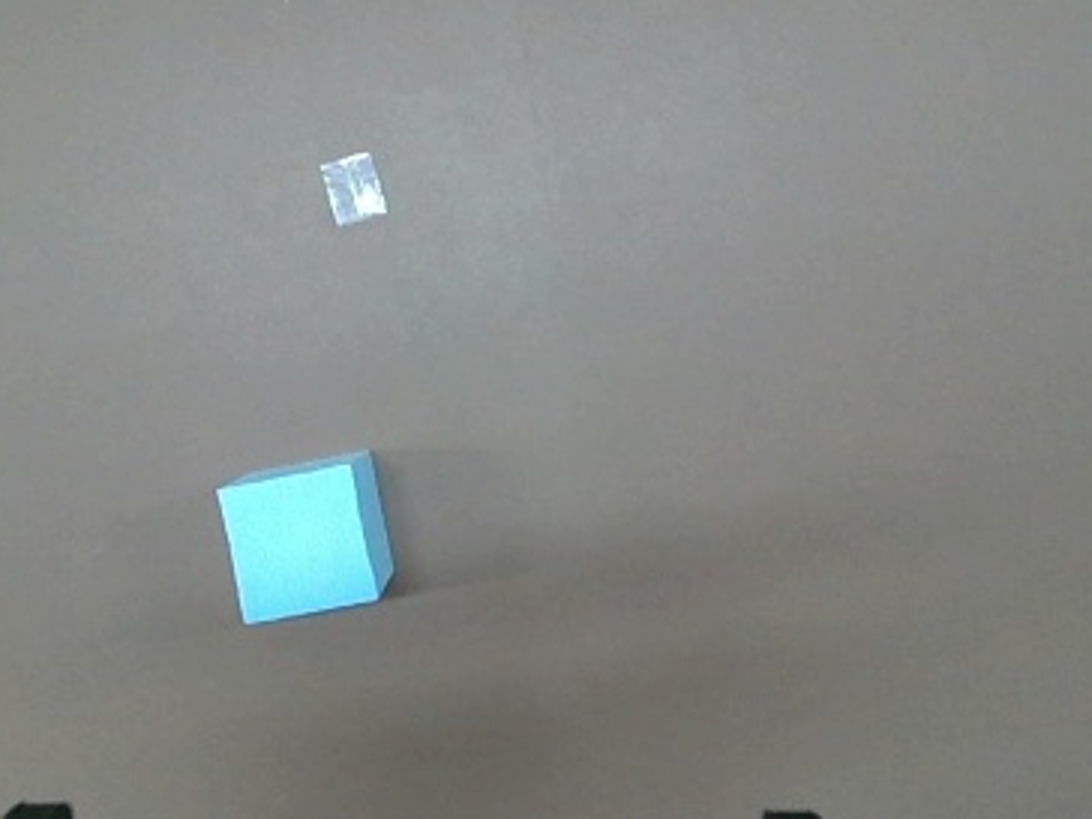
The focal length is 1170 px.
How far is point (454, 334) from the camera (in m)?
0.55
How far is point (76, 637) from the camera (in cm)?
55.9
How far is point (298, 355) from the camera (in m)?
0.55
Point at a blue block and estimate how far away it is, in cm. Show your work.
Position in the image: (310, 544)
Edge pixels: (293, 465), (321, 609)
Span in pixels = sqrt((321 - 293)^2 + (609 - 465)^2) = 147 px
True span ≈ 6.4 cm
Depth = focal length * true span / span in pixels = 1170 * 6.4 / 147 = 50.9 cm
